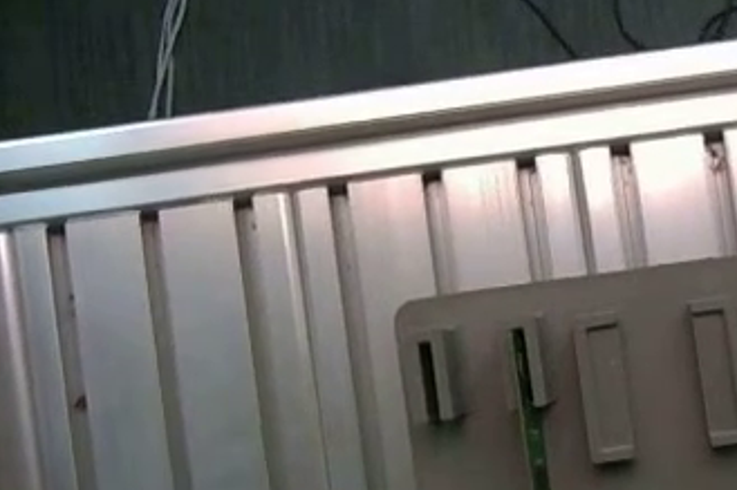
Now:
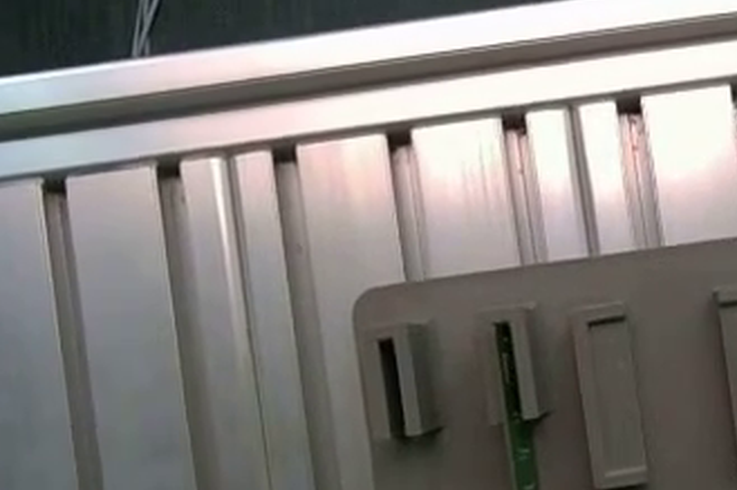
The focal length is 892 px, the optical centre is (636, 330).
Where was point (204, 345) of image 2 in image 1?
[272, 347]
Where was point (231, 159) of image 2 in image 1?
[294, 194]
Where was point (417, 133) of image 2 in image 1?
[447, 172]
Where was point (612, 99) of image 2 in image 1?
[606, 145]
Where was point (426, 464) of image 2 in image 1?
[455, 443]
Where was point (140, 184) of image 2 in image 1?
[219, 214]
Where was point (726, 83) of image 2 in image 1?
[700, 132]
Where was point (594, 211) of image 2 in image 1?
[592, 236]
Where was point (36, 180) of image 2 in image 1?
[135, 211]
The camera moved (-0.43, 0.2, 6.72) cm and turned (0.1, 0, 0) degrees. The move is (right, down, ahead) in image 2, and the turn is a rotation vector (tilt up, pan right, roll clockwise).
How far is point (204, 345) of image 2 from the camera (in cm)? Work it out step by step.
In image 1: (272, 347)
Lens distortion: small
Without the rotation = (272, 347) rotated by (-0.1, 0, 0) degrees = (272, 349)
Disparity in x = 272 - 204 = 68 px
Pixels from centre = 272 - 636 = -364 px
Depth = (focal length · move right - pixels from centre · move ahead) / disparity = (892 · (-0.43) - (-364) · 6.72) / 68 = (-383.56 - (-2446.08)) / 68 = 2062.52 / 68 = 30.3 cm
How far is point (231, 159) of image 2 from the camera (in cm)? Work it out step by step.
In image 1: (294, 194)
Lens distortion: small
Without the rotation = (294, 194) rotated by (-0.1, 0, 0) degrees = (294, 196)
Disparity in x = 294 - 231 = 63 px
Pixels from centre = 294 - 636 = -342 px
Depth = (focal length · move right - pixels from centre · move ahead) / disparity = (892 · (-0.43) - (-342) · 6.72) / 63 = (-383.56 - (-2298.24)) / 63 = 1914.68 / 63 = 30.4 cm
